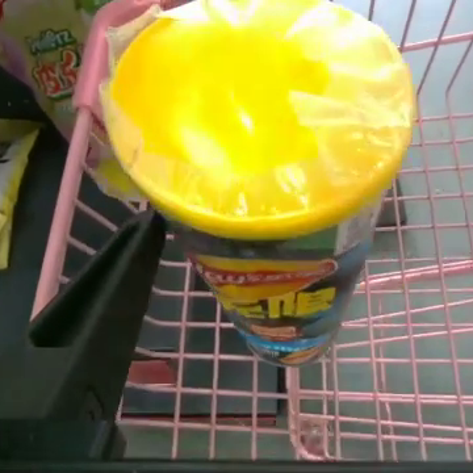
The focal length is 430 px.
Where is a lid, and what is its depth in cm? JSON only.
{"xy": [258, 93], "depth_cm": 9.3}
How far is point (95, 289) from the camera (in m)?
0.090
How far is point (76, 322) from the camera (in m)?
0.084
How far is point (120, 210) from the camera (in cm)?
46.0
